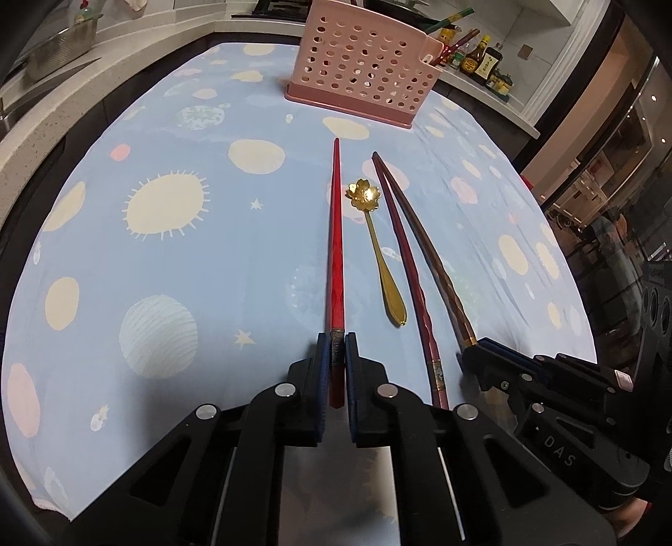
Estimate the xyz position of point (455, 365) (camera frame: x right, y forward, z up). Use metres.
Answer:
(0.079, 0.150, -0.061)

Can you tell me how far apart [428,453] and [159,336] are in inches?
5.08

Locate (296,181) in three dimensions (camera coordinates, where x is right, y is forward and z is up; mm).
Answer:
(-31, 190, 71)

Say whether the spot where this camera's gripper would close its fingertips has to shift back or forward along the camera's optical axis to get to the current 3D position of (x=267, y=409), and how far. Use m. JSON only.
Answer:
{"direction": "back", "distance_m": 0.063}

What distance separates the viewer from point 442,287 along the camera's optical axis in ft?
0.593

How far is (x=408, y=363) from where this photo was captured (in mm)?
143

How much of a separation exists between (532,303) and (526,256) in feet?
0.238

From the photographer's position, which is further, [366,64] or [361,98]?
[361,98]

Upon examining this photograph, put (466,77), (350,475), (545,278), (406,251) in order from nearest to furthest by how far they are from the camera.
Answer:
(350,475), (406,251), (545,278), (466,77)

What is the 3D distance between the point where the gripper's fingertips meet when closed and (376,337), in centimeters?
2.8

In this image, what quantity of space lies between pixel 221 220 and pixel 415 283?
0.136 m

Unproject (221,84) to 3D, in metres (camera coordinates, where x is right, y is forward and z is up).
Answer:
(-0.151, 0.249, 0.248)

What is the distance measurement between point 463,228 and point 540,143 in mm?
1177

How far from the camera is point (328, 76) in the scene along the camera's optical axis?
0.245 metres

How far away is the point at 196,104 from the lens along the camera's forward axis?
0.694 ft

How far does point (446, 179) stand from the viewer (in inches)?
10.59

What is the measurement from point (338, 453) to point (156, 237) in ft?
0.534

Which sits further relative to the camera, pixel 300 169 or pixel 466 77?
pixel 466 77

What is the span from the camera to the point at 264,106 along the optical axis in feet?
0.788

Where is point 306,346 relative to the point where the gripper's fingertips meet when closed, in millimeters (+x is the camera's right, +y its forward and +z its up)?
(-16, 1, -4)

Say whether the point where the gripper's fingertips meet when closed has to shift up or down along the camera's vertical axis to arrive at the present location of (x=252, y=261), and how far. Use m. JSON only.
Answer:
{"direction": "up", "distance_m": 0.041}

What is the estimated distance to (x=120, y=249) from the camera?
0.396 feet

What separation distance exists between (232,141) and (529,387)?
0.279 metres

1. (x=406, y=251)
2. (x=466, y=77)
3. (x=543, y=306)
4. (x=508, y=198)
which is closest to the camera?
(x=406, y=251)

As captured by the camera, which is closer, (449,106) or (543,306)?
(543,306)

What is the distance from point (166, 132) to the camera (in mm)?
178

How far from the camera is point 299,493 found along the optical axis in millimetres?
89
